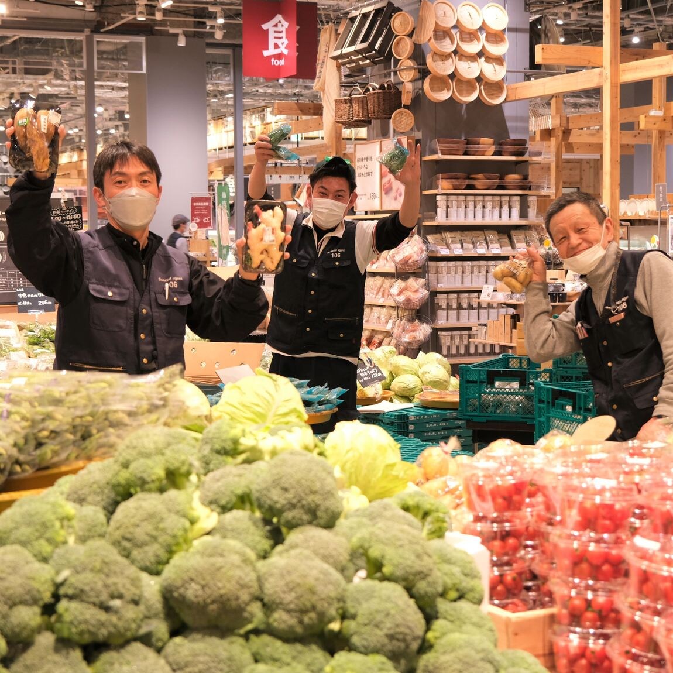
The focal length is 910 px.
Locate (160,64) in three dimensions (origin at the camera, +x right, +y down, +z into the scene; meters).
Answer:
(-2.98, -4.62, 15.50)

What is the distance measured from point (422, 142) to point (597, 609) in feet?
26.9

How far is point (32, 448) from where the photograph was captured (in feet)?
5.55

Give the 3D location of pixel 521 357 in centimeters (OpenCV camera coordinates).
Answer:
(103, 12, 508)

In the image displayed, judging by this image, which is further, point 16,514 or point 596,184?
point 596,184

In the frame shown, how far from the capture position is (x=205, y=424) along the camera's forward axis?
194 cm

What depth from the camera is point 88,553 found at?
1.22 meters

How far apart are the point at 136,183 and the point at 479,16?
22.3 feet

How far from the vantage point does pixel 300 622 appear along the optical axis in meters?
1.25

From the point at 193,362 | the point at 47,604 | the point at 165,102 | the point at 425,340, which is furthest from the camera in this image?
the point at 165,102

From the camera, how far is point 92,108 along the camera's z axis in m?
15.3

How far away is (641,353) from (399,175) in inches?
52.7

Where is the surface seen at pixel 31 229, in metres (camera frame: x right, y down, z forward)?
(-0.91, -0.32, 2.72)

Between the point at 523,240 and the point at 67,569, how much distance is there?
28.7 feet

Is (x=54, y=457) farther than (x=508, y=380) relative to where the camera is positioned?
No

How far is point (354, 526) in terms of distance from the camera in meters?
1.42

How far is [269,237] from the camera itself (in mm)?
2631

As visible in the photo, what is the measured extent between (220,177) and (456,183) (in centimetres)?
1331

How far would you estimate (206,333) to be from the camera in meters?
3.25

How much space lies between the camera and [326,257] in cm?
422

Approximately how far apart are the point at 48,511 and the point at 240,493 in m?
0.29

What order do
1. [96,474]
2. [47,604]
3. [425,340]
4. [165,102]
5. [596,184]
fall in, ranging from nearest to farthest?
[47,604], [96,474], [425,340], [165,102], [596,184]

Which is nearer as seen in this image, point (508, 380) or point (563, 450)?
point (563, 450)
